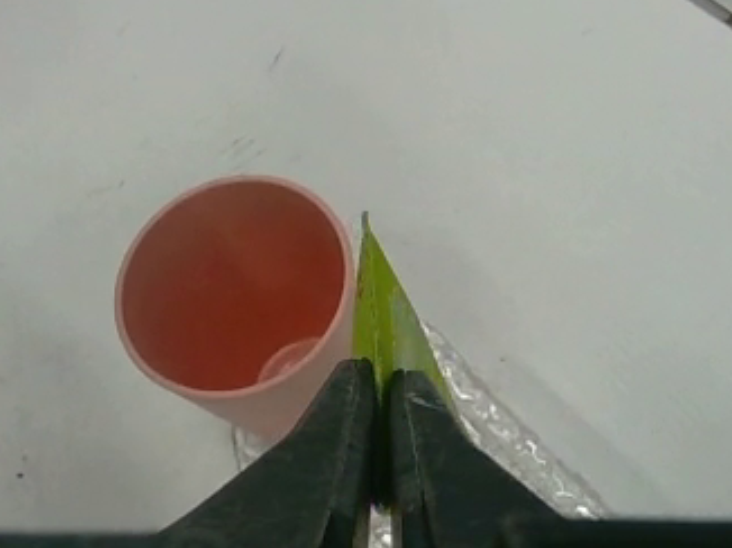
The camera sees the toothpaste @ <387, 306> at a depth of 0.14 m.
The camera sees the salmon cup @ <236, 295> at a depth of 0.39 m.
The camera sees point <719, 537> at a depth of 0.03 m.
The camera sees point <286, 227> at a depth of 0.35 m.
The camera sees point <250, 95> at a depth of 0.52 m.
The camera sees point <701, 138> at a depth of 0.45 m.
